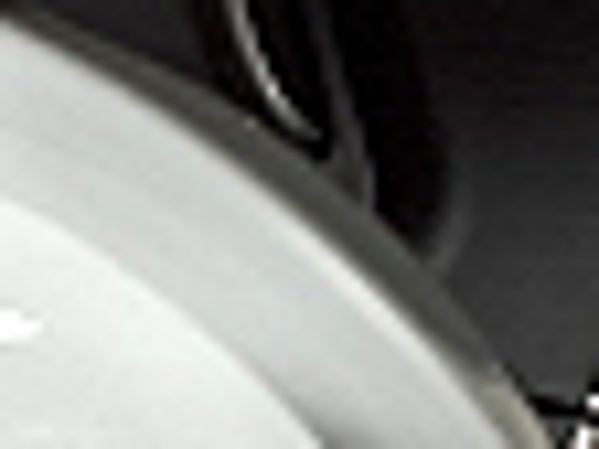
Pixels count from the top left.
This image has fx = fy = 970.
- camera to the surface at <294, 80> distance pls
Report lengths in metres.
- Roughly 0.378m.
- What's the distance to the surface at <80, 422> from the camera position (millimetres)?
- 146mm from the camera.
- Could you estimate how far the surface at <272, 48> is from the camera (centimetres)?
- Approximately 37.0cm.
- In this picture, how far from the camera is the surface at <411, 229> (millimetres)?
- Roughly 411mm.
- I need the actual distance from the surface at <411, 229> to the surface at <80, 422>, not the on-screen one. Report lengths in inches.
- Roughly 11.0in in a straight line.
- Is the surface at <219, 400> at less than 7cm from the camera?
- Nope
